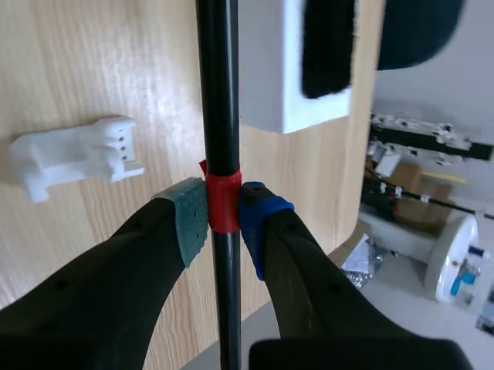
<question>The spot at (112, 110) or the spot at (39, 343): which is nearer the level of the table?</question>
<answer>the spot at (112, 110)</answer>
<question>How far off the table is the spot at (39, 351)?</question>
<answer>216 millimetres</answer>
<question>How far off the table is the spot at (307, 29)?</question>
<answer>80 millimetres</answer>
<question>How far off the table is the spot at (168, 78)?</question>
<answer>0 millimetres</answer>
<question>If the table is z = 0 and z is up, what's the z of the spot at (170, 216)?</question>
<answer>182 millimetres</answer>
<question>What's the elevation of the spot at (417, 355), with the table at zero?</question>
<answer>253 millimetres</answer>
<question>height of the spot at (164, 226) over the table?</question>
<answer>185 millimetres</answer>
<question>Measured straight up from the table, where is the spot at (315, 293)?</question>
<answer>232 millimetres</answer>
